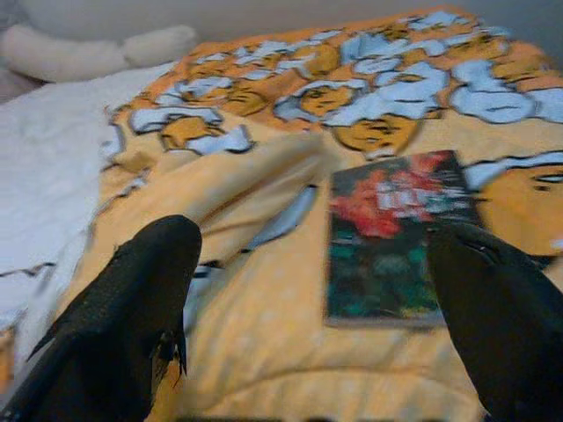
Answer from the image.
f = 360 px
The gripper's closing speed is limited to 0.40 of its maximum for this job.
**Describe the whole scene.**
A dark book with red shapes on its cover lies on an orange and yellow cartoon-print cloth, which is rumpled in places. A white cloth is on the left, with a pale, rounded, sausage-like object behind it. Two black gripper fingers reach in from the bottom corners.

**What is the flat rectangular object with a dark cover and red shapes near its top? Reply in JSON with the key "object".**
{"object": "book"}

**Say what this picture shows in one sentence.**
A robot gripper's two black fingers are in front of a book lying on a colourful cartoon-print cloth.

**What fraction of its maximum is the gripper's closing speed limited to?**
The closing speed is limited to 0.40 of its maximum.

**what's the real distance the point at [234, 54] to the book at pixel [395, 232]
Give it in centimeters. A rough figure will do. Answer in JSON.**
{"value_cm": 99}

